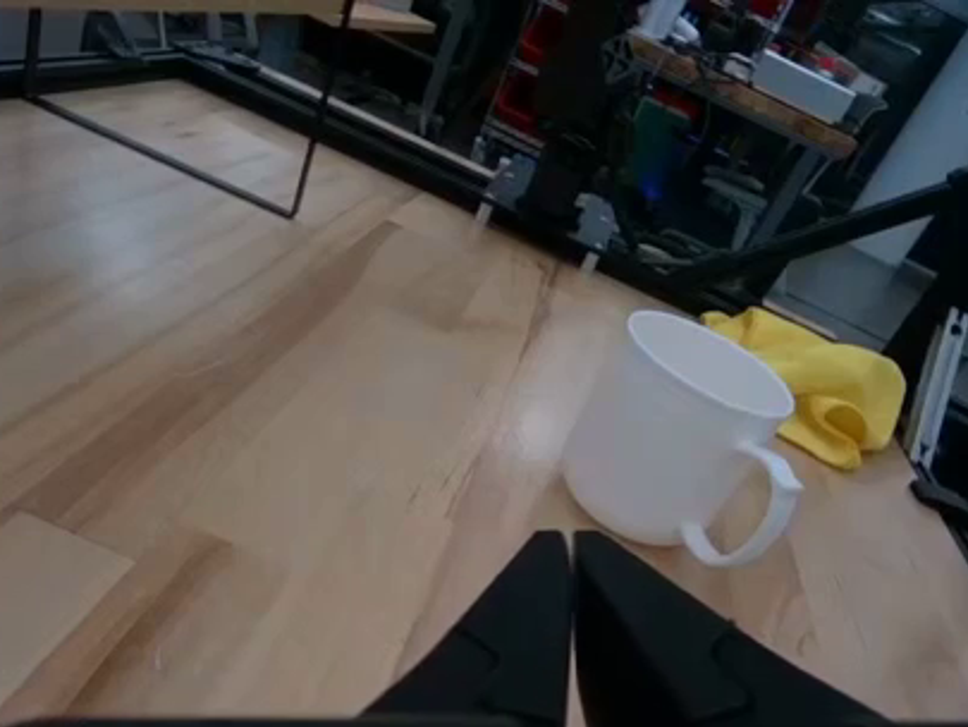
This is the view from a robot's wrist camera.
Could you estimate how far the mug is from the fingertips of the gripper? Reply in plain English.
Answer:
approx 24.2 cm
